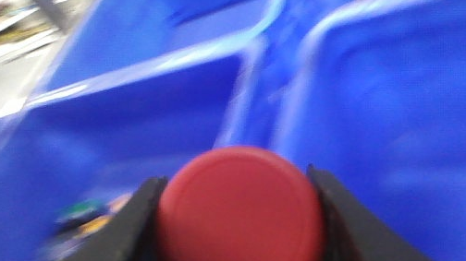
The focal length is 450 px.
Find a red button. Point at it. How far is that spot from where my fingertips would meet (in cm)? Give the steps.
Where the fingertips would meet: at (240, 208), depth ≈ 11.7 cm
Red button: at (240, 222), depth ≈ 9.8 cm
Ahead = object depth - fingertip depth = 9.8 - 11.7 = -1.9 cm
Right of the fingertips ≈ 0.0 cm
Down from the fingertips ≈ -0.2 cm
Straight-line distance = √(ahead² + right² + down²) = √((-1.9)² + 0.0² + (-0.2)²) = 1.9 cm
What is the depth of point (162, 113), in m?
0.554
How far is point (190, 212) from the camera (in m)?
0.100
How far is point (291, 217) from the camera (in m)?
0.098
